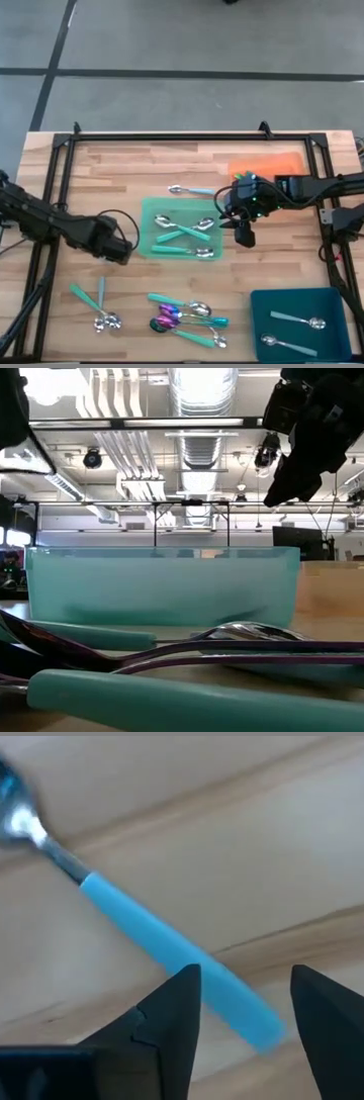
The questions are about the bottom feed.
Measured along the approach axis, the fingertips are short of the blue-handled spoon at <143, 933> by 16 millimetres.
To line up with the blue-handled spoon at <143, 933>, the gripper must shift left.
